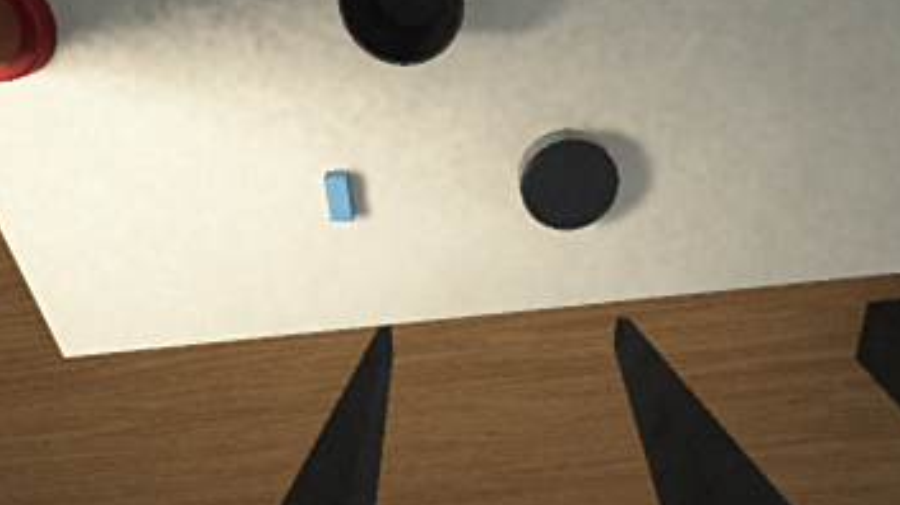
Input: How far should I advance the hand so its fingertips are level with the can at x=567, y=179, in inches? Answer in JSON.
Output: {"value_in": 12.9}
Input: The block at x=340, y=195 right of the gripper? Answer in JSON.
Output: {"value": false}
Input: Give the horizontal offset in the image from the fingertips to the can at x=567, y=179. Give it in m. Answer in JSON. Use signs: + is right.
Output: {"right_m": 0.075}
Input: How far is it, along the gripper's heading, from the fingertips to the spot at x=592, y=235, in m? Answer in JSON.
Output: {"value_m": 0.362}
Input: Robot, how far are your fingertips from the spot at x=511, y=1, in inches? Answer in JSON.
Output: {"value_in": 14.4}
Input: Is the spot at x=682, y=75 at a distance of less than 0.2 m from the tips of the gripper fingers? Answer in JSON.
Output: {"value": false}
